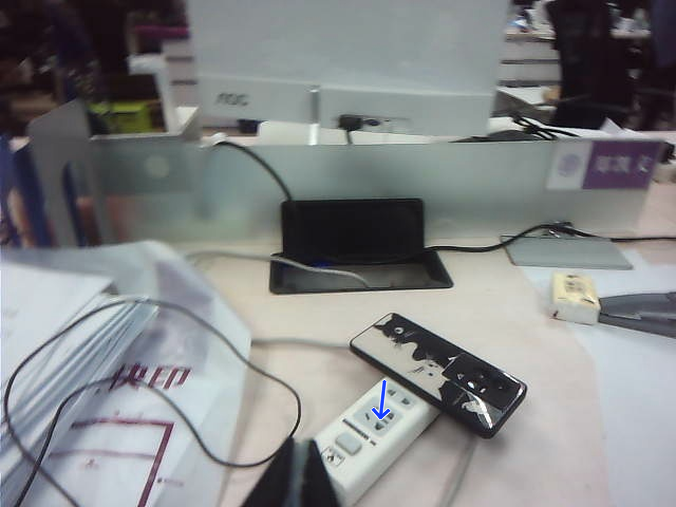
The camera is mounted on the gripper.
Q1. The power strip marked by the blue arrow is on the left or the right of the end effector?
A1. right

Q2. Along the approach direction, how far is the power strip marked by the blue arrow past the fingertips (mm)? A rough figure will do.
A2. about 248 millimeters

